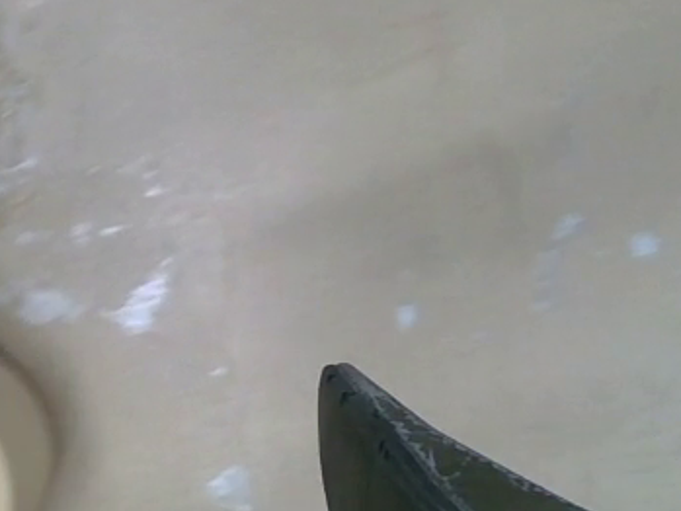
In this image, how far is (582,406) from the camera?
0.888 feet

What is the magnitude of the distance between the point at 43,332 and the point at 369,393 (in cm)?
18.8

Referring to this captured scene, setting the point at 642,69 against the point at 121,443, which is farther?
the point at 121,443

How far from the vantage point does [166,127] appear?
10.57 inches

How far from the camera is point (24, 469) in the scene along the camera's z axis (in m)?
0.267

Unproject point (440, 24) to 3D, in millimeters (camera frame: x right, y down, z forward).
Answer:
(28, -69, 257)

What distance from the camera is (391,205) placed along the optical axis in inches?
10.47

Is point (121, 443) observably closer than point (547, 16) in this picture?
No

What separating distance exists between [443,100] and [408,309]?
0.213ft

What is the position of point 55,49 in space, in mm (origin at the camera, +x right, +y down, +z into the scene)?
(-95, -69, 267)

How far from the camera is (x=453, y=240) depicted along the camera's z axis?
0.266 m

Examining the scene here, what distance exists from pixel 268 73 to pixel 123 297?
89 mm

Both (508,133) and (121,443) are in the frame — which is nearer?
(508,133)

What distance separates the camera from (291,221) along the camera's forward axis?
0.269 m

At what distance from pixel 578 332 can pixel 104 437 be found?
15.9 centimetres

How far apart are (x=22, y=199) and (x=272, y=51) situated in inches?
3.91

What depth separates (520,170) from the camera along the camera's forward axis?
0.262 metres

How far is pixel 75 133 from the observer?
10.67 inches

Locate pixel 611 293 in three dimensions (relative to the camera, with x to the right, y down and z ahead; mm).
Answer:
(78, 11, 265)

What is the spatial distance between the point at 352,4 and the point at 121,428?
0.160 metres

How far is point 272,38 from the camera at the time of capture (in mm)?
262
